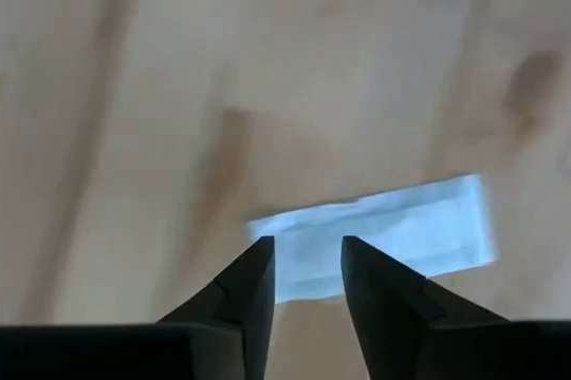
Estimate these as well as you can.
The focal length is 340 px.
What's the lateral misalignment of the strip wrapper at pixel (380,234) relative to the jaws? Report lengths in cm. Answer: 2.9 cm to the right
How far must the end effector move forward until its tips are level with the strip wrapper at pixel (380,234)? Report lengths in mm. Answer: ~26 mm
